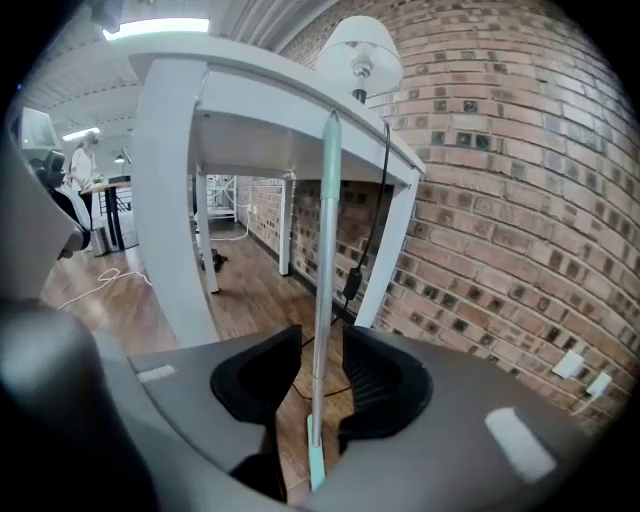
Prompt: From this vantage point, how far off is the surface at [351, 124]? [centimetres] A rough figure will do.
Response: 17 cm

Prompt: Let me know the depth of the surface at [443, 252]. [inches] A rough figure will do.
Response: 15 in

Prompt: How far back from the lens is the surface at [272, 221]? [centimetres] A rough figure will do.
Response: 128 cm

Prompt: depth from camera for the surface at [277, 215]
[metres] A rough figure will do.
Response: 1.19 m

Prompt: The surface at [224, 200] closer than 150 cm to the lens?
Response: Nope

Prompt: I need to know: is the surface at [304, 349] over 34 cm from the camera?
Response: Yep

